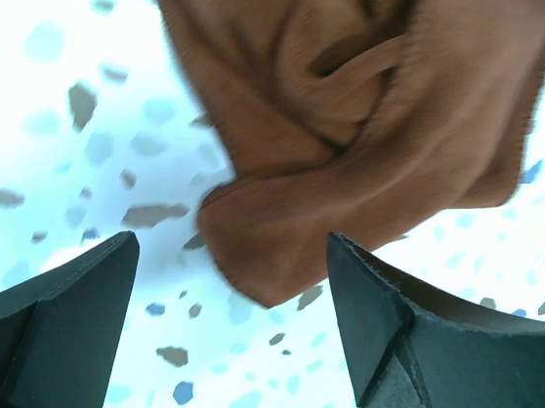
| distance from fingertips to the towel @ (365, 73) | 8.4cm |
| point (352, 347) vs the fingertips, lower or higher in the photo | lower |
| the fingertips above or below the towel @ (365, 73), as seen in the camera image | below |
